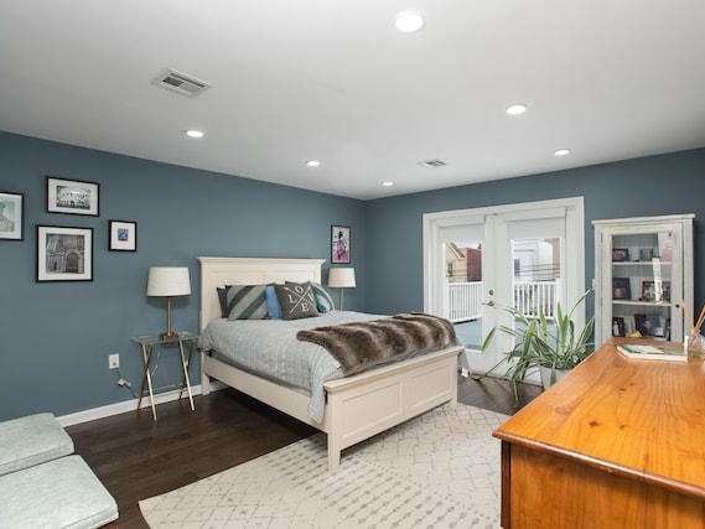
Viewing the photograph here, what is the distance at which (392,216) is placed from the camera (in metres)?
5.75

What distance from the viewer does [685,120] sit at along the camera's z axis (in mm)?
2735

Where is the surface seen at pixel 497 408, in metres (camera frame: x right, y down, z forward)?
(1.34, 1.32, 3.63)

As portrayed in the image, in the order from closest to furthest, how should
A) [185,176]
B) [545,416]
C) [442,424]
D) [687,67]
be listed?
[545,416] < [687,67] < [442,424] < [185,176]

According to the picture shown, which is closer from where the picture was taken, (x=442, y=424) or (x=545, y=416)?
(x=545, y=416)

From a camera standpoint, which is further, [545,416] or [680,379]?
[680,379]

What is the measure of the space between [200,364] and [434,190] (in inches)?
138

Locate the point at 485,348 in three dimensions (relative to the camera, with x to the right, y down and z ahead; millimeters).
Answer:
(1545, 978, 4579)

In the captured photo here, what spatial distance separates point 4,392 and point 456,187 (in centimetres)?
482

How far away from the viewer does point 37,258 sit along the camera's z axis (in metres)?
3.27

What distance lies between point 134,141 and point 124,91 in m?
1.06

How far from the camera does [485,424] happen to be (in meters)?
3.27

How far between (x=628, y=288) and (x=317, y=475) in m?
3.09

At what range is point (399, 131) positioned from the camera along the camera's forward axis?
3.04 m

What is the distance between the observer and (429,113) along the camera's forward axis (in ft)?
8.74

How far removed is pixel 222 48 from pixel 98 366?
2.99 metres

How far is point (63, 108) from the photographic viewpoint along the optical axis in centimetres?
266

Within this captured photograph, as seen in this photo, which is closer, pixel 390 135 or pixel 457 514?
pixel 457 514

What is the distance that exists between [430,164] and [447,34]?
2.24 m

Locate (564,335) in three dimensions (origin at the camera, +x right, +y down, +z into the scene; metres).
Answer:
(1.93, 0.64, 3.56)

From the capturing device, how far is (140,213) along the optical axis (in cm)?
383

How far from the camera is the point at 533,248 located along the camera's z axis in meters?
4.49

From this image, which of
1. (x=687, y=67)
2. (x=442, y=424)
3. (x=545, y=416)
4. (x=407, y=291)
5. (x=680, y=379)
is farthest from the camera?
(x=407, y=291)
